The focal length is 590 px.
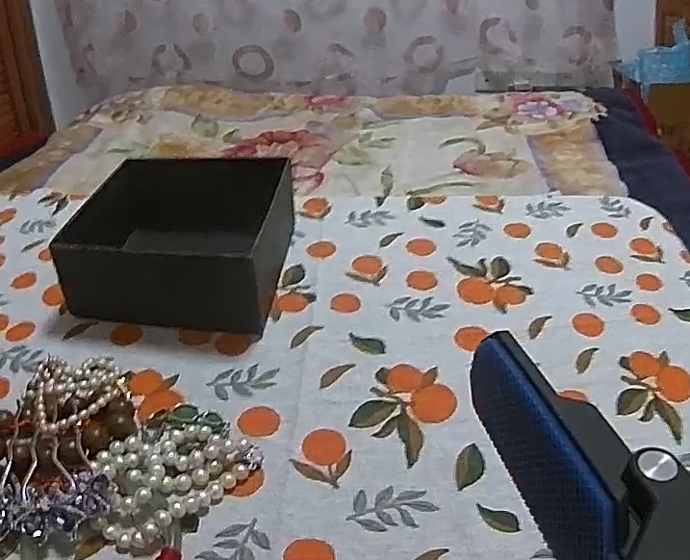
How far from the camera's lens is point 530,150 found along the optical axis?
120.5cm

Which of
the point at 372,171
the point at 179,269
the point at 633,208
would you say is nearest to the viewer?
the point at 179,269

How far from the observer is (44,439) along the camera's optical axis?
0.252m

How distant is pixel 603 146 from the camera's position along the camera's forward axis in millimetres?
1190

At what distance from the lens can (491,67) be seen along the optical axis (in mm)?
2109

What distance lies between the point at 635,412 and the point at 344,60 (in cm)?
205.6

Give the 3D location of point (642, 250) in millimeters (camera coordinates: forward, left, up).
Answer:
(396, -219, 12)

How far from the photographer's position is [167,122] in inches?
53.46

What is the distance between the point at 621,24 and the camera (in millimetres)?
1970

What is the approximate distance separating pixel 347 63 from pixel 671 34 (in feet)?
4.167

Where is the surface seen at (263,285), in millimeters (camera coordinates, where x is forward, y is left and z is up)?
(340, 47, -3)

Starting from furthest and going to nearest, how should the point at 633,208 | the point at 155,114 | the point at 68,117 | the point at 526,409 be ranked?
the point at 68,117, the point at 155,114, the point at 633,208, the point at 526,409

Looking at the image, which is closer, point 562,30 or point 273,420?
point 273,420

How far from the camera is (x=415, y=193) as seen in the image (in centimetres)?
109.2

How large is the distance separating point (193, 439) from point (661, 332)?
0.273 m

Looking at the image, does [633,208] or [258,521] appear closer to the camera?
[258,521]

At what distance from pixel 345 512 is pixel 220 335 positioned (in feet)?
0.461

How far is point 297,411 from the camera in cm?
29.8

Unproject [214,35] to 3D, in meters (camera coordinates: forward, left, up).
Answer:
(2.089, 0.486, 0.932)

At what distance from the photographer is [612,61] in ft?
6.593

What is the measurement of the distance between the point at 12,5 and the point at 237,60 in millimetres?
1033

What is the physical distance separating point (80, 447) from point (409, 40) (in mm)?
2094

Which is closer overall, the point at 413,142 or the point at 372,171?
the point at 372,171
